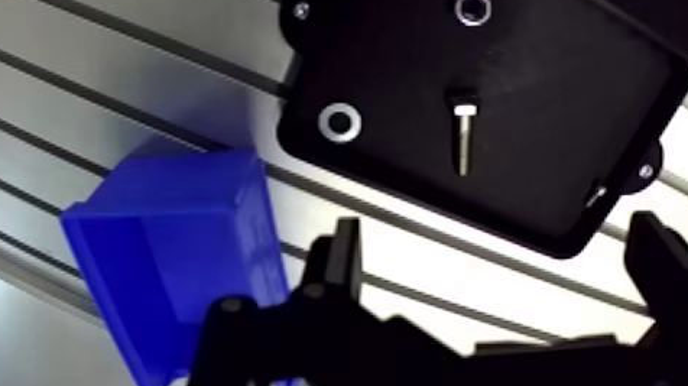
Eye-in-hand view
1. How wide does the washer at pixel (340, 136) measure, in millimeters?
Best guess: 23 millimeters.
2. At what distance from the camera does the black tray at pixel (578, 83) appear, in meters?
Depth: 0.297 meters.
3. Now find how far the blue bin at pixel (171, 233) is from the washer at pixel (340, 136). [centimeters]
Around 13.8 centimeters, point to point.
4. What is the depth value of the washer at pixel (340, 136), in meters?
About 0.308 meters.
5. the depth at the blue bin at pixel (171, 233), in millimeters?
That's 344 millimeters.
